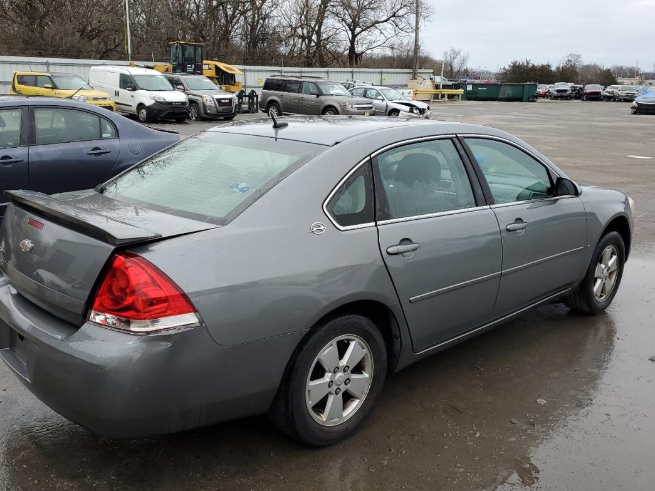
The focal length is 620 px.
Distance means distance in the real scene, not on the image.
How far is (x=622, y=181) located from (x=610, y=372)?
9184 millimetres

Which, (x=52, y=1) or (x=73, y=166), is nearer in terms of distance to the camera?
(x=73, y=166)

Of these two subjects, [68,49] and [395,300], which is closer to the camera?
[395,300]

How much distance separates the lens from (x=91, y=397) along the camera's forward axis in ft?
7.98

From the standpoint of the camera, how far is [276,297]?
8.73 ft

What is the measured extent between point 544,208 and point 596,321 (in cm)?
135

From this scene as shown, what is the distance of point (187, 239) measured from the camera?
259 cm

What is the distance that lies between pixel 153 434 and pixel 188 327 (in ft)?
1.62

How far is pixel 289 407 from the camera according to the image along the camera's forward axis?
2840 mm

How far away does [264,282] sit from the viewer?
2.64 metres

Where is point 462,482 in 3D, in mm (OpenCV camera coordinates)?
(626, 1103, 2893)

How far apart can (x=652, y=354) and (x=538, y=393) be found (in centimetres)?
120

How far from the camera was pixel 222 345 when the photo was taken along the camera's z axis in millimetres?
2538

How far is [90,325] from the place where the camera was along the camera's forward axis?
2.51m

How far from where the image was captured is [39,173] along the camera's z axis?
6.47 metres

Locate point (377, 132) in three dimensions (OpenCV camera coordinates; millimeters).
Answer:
(272, -624, 3484)

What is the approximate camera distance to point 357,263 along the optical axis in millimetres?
2976

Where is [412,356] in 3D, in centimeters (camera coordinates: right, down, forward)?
(46, 61, 343)

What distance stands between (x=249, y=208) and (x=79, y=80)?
21.7 metres

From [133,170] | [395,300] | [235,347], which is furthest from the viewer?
[133,170]

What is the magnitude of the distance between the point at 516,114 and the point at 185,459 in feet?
119

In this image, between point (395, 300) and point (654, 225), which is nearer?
point (395, 300)

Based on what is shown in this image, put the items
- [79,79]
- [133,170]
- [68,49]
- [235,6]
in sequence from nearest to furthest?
1. [133,170]
2. [79,79]
3. [68,49]
4. [235,6]
